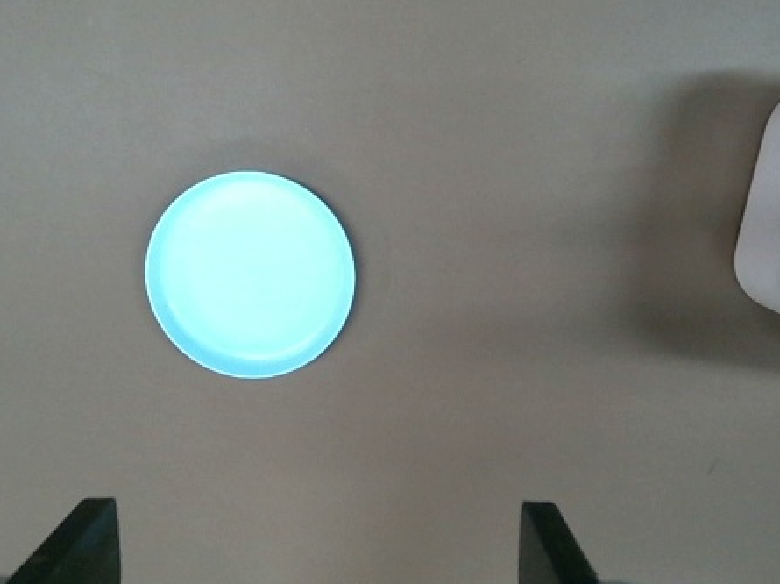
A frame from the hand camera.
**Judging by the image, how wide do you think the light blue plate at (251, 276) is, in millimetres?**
Around 188 mm across.

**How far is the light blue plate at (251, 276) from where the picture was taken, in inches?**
Maybe 24.3 in.

